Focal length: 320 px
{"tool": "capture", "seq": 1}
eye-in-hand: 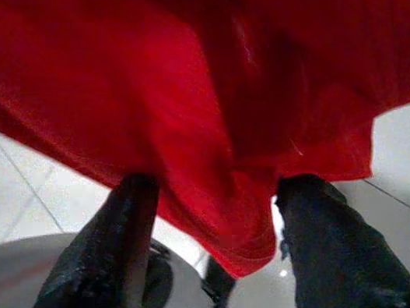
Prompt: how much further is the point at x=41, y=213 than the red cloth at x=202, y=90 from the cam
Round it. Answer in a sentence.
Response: Along the optical axis, the point at x=41, y=213 is offset behind the red cloth at x=202, y=90 by 31 in.

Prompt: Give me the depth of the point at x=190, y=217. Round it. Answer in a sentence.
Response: Looking through the camera, the point at x=190, y=217 is about 4 in away.

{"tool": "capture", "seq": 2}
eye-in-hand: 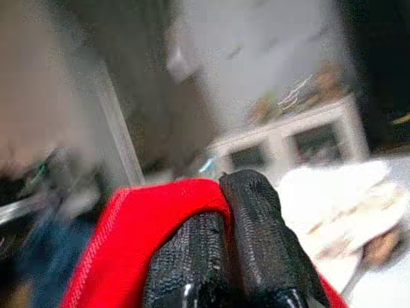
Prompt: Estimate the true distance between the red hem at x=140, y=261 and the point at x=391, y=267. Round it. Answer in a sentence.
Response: The 3D distance between the red hem at x=140, y=261 and the point at x=391, y=267 comes to 20 in.

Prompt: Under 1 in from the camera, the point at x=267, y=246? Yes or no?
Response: no

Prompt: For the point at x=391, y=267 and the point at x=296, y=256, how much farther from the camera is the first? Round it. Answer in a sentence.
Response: Along the optical axis, the point at x=391, y=267 is offset behind the point at x=296, y=256 by 15 in.

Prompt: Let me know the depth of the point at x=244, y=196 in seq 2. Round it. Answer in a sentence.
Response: The z-distance from the camera to the point at x=244, y=196 in seq 2 is 3 in.

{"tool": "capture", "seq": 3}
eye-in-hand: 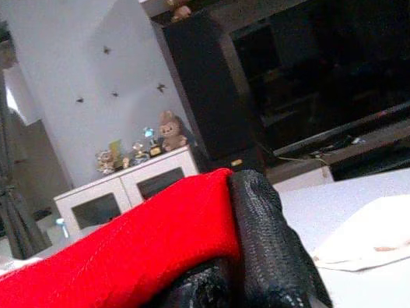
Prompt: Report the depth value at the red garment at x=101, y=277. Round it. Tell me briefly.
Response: The red garment at x=101, y=277 sits 2 in from the camera.

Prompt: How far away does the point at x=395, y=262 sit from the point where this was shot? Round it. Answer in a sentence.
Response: Measured from the camera, the point at x=395, y=262 is 16 in away.

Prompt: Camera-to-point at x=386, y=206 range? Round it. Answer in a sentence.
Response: In camera coordinates, the point at x=386, y=206 has a depth of 20 in.

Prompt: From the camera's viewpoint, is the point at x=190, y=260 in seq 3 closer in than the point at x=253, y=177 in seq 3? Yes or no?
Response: yes

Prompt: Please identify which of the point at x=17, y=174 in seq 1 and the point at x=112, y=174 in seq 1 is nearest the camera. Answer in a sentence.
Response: From the camera's viewpoint, the closer of the point at x=17, y=174 in seq 1 and the point at x=112, y=174 in seq 1 is the point at x=112, y=174 in seq 1.

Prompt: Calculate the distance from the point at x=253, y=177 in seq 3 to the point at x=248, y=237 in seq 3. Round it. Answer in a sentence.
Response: The actual distance between the point at x=253, y=177 in seq 3 and the point at x=248, y=237 in seq 3 is close to 1 in.

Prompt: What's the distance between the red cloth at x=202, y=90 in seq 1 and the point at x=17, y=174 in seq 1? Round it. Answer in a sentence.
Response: A straight line from the red cloth at x=202, y=90 in seq 1 to the point at x=17, y=174 in seq 1 would be 42 in long.

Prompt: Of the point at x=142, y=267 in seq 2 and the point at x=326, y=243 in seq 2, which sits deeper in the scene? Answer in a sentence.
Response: From the camera's viewpoint, the farther of the point at x=142, y=267 in seq 2 and the point at x=326, y=243 in seq 2 is the point at x=326, y=243 in seq 2.

